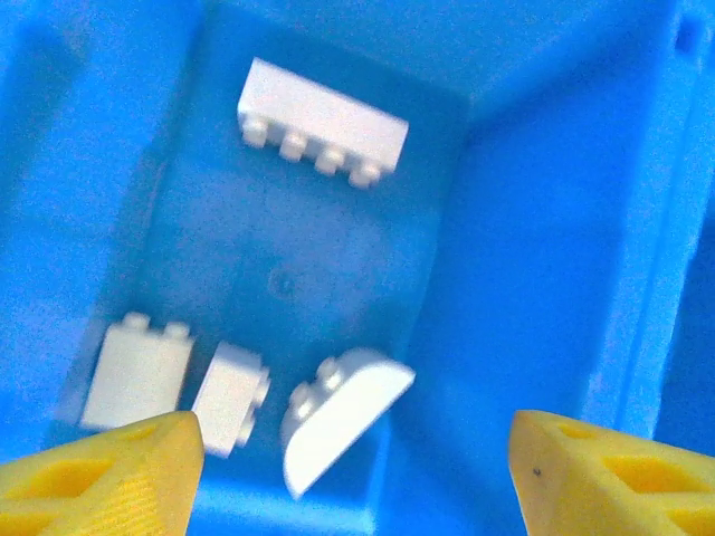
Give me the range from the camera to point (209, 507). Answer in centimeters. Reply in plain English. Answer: Measured from the camera, point (209, 507) is 18.5 centimeters away.
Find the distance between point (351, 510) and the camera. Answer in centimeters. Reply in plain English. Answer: From the lens, point (351, 510) is about 20.1 centimeters away.
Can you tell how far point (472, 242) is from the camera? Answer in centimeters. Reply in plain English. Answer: Point (472, 242) lies at roughly 17.7 centimeters from the camera.
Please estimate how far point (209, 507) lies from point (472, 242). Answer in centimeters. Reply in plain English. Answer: The vector from point (209, 507) to point (472, 242) has a length of 15.7 centimeters.
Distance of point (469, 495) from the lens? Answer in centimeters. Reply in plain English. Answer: Measured from the camera, point (469, 495) is 13.6 centimeters away.
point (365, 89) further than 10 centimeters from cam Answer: Yes
